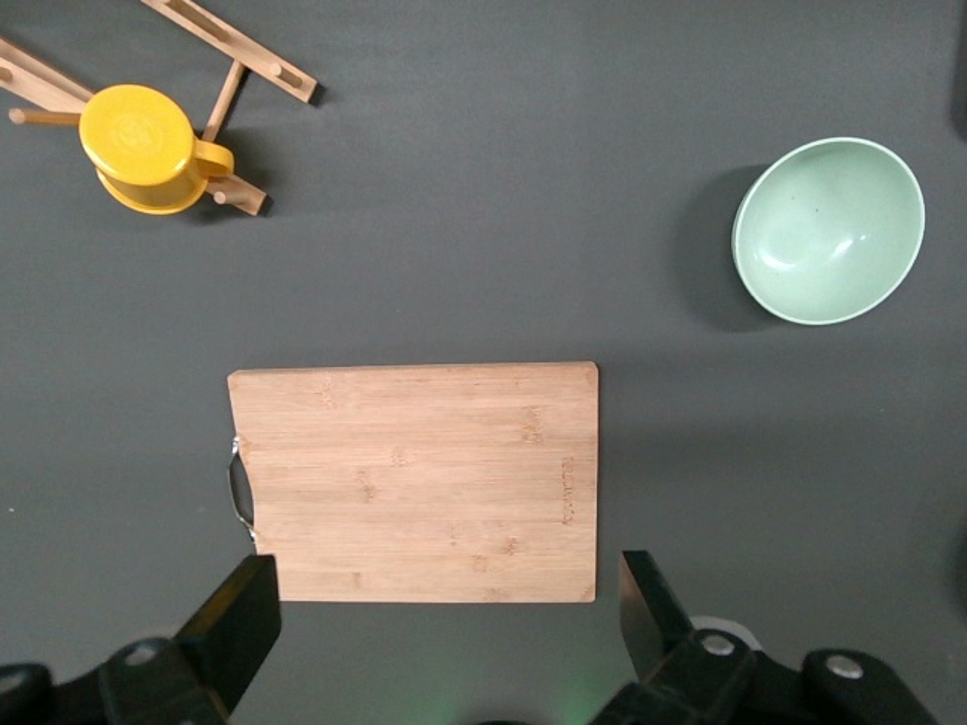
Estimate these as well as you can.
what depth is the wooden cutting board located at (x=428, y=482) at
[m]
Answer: 0.543 metres
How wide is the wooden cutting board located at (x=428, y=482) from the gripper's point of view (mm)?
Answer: 325 millimetres
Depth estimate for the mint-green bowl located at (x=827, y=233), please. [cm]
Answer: 47.2 centimetres
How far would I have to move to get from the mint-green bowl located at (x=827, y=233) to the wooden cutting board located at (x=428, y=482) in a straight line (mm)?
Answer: 401 millimetres
